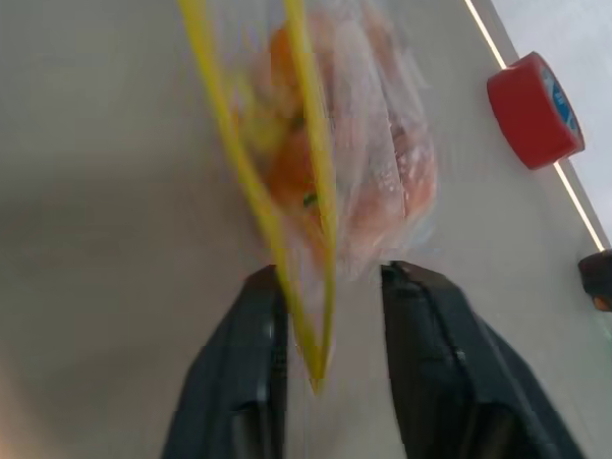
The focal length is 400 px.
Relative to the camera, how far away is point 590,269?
39.6 cm

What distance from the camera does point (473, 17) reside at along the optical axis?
0.47 metres

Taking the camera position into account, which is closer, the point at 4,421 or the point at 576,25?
the point at 4,421

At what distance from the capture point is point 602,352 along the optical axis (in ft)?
1.20

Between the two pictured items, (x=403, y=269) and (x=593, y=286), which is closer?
(x=403, y=269)

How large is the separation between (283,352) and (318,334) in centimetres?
2.0

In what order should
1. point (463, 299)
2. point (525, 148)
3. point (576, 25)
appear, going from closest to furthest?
point (463, 299), point (525, 148), point (576, 25)

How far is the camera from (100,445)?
89 millimetres

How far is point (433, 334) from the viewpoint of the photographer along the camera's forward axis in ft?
0.22

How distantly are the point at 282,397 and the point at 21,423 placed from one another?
5.9 cm

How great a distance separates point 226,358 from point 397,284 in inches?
1.47

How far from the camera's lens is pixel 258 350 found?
66 mm

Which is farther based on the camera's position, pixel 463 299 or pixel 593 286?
pixel 593 286

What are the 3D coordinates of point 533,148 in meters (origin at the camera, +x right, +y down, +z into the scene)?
(0.216, -0.077, 0.381)

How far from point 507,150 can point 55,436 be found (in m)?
0.41

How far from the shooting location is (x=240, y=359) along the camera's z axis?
6.5 cm

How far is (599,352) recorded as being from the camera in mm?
362

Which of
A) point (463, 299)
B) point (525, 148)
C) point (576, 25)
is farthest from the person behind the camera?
point (576, 25)

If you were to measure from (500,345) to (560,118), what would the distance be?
38.4 cm

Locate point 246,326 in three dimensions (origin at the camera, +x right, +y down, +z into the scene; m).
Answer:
(-0.010, 0.017, 0.071)

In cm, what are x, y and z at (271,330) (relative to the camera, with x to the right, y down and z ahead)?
(-0.6, 1.8, 7.0)

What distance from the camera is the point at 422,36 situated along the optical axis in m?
0.33

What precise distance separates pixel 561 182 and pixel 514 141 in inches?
5.98
